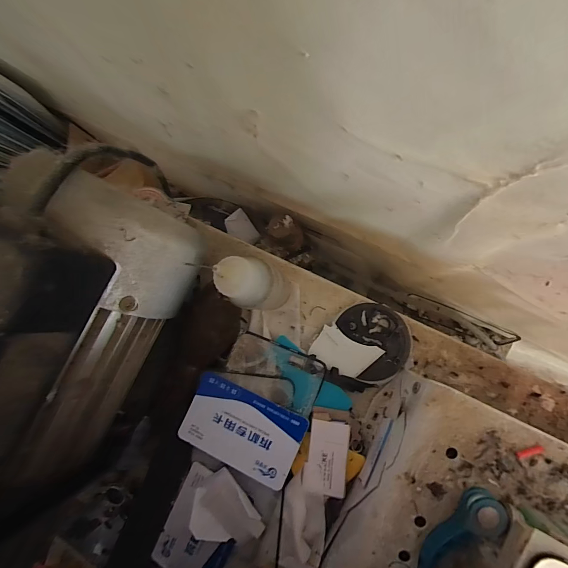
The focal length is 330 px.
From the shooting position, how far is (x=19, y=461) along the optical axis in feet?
0.546

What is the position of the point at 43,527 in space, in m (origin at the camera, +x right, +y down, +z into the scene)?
(-0.154, 0.156, 0.208)

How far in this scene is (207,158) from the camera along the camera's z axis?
1.011 ft

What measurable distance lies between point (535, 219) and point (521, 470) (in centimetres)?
12.7

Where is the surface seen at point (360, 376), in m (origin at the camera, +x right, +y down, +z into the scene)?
(0.059, 0.071, 0.249)

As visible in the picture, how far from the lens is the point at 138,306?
0.574ft

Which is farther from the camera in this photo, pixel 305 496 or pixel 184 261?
pixel 305 496

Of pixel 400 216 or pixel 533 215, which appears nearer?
pixel 533 215

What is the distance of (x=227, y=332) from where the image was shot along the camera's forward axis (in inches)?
9.73

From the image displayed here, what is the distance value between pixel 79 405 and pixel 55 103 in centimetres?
37.0

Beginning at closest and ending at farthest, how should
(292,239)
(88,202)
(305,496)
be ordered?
(88,202) < (305,496) < (292,239)

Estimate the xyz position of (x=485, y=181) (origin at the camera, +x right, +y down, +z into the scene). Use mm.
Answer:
(95, -49, 154)

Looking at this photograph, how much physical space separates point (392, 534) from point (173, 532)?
17.1 centimetres

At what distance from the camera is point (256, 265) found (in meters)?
0.194

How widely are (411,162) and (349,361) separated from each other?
147 mm

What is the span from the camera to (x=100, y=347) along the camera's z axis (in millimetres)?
176

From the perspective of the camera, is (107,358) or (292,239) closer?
(107,358)

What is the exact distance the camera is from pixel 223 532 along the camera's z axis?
0.767 ft

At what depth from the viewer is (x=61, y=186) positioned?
0.474ft

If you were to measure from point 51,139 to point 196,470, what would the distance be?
1.435ft

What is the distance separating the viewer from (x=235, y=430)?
23.9 centimetres

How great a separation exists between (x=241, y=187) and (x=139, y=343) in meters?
0.214

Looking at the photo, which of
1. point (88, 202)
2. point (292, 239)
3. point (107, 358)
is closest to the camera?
point (88, 202)
